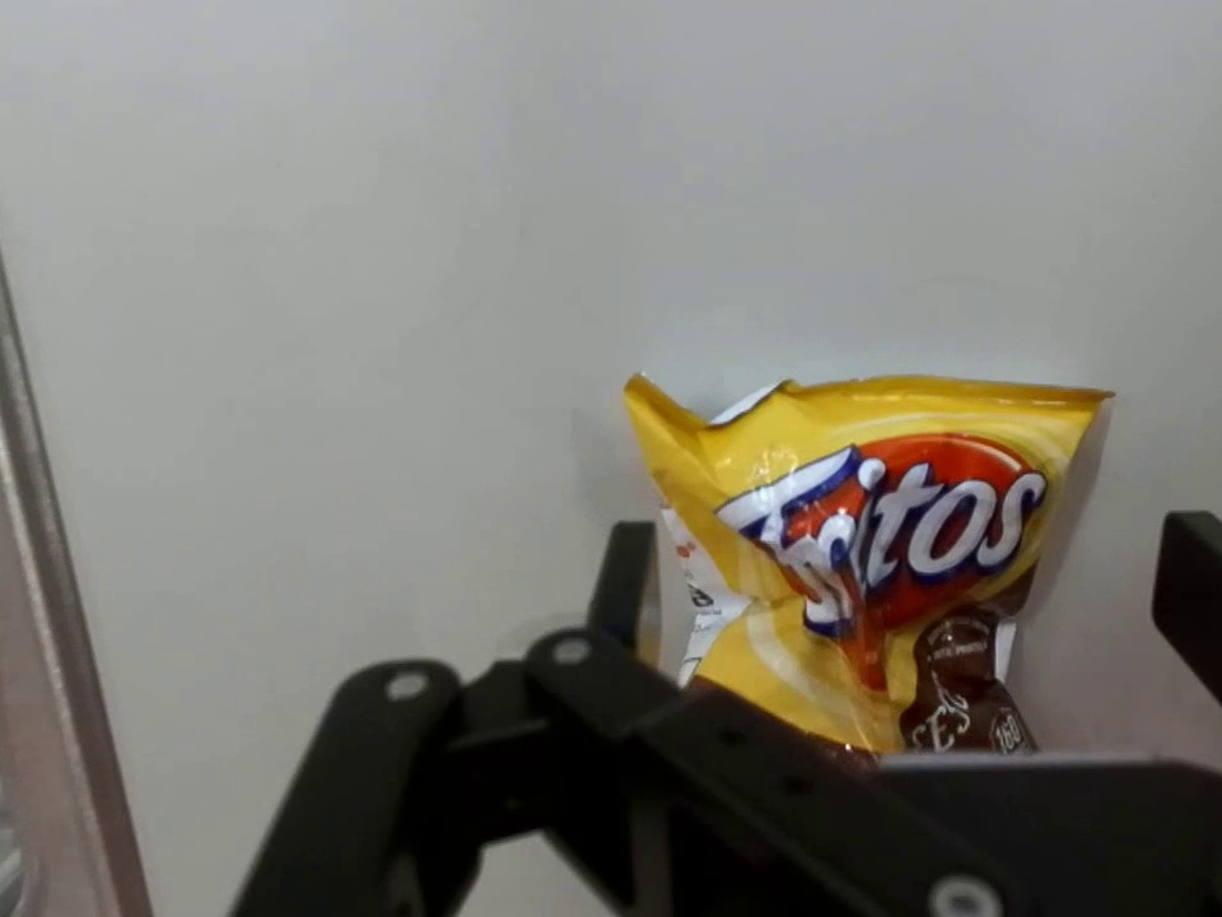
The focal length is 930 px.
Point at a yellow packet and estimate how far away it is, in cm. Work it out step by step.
Pixel: (862, 494)
Edges: (865, 749), (866, 380)
Span in pixels = sqrt((866 - 865)**2 + (749 - 380)**2) = 369 px
Physical span ~ 9.2 cm
Distance from the camera = focal length * physical span / span in pixels = 930 * 9.2 / 369 = 23.2 cm
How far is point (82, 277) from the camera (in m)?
0.240
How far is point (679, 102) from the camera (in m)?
0.227
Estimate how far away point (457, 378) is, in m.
0.250
